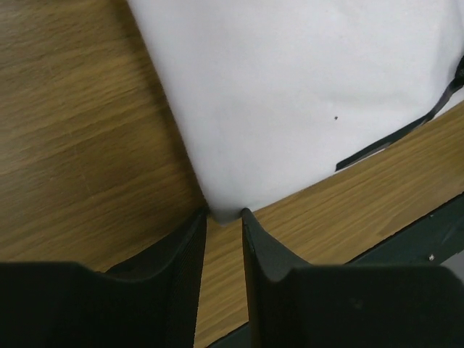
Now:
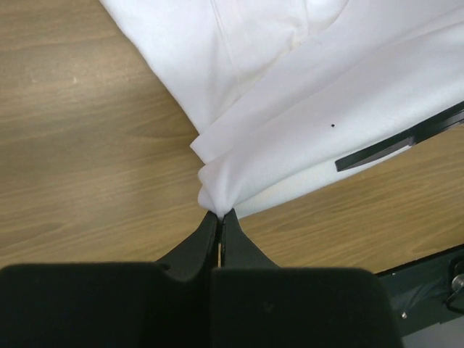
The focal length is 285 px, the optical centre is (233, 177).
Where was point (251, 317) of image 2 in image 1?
on the gripper
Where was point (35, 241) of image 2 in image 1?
out of view
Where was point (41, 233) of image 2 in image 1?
out of view
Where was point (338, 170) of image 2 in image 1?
moved
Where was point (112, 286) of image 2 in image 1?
on the gripper
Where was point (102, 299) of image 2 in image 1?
on the gripper
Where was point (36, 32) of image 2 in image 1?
out of view
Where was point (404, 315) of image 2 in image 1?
[431, 257]
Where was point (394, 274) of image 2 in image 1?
[433, 216]
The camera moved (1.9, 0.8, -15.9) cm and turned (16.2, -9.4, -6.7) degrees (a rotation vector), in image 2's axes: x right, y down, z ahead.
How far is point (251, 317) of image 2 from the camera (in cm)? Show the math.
In image 1: it moves with the camera, so can't triangulate
Depth: about 3.0 cm
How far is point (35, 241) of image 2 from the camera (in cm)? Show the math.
In image 1: out of view, so can't triangulate
Depth: about 26.0 cm
